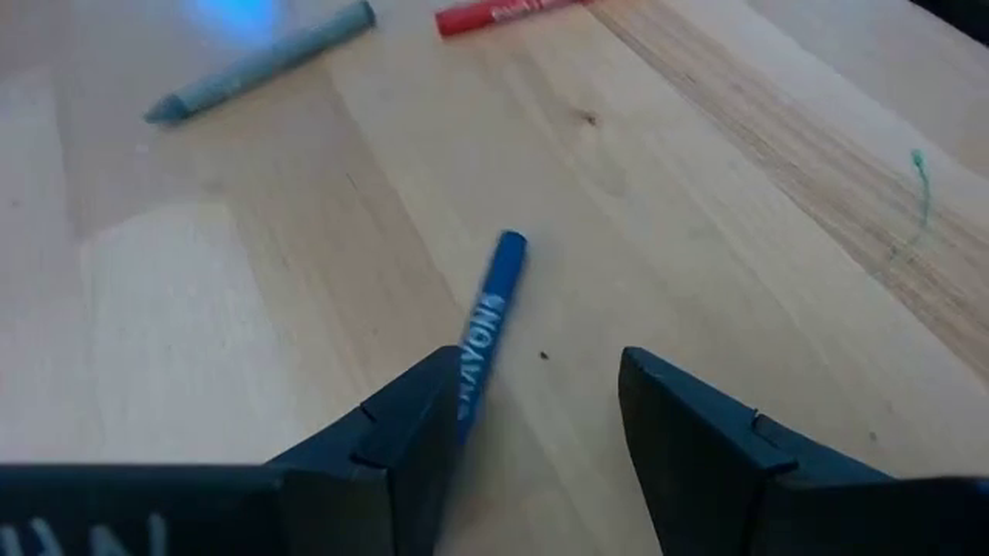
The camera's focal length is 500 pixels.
<question>What is the depth gap between the gripper fingertips and the red crayon, along the approach direction only?
1) 35.2 cm
2) 10.4 cm
3) 19.1 cm</question>
<answer>2</answer>
<question>Left or right: which way must the jaws travel to line up with the red crayon?
1) right
2) left</question>
<answer>2</answer>
<question>Is my end effector aligned on the blue stick inside 3 cm?
1) No
2) Yes</question>
<answer>2</answer>
